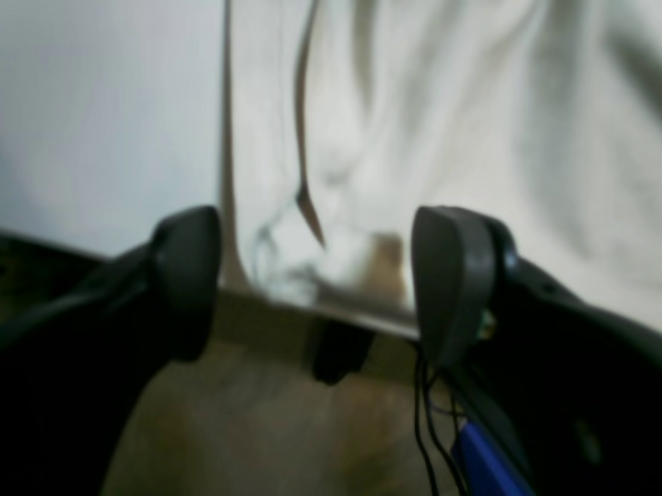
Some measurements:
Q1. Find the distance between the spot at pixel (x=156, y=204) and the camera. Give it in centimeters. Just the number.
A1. 14.9

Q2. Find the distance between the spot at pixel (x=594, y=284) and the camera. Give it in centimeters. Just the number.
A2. 18.9

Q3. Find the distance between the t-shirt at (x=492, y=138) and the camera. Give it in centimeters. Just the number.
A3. 16.2

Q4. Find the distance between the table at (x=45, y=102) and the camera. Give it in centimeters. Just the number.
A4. 13.3

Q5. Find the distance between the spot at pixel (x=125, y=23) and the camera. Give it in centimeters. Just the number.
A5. 12.9

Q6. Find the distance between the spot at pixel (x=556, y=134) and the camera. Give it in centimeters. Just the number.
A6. 16.5

